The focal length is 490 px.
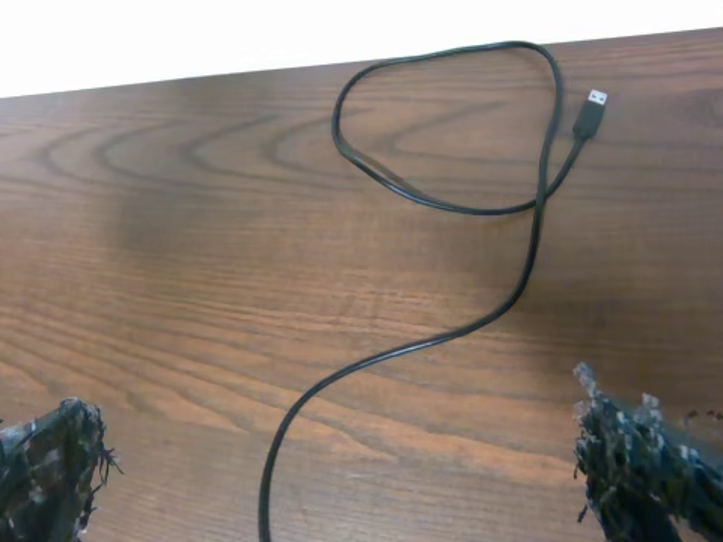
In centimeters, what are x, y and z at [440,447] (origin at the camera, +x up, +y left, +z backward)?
(-10.6, -4.7, -29.7)

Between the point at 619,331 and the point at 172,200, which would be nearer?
the point at 619,331

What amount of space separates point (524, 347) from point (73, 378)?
34.5 cm

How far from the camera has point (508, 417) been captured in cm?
29.7

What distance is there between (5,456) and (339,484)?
0.25 metres

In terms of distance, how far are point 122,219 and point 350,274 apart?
0.786 ft

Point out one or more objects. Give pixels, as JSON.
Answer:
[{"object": "thin black flexible cable", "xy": [530, 256]}]

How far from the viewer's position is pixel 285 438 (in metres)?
0.32

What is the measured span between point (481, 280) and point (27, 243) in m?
0.44

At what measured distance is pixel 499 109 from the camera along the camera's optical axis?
0.40 metres

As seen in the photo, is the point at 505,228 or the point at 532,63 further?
the point at 532,63

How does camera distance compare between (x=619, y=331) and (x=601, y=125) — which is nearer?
(x=619, y=331)

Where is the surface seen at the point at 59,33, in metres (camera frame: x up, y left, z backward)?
(0.254, 0.323, -0.496)

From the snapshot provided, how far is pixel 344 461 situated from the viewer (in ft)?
1.00

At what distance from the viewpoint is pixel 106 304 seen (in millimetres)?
407

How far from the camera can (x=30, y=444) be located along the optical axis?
0.249 ft

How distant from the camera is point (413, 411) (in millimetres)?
311

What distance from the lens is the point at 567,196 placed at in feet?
1.16
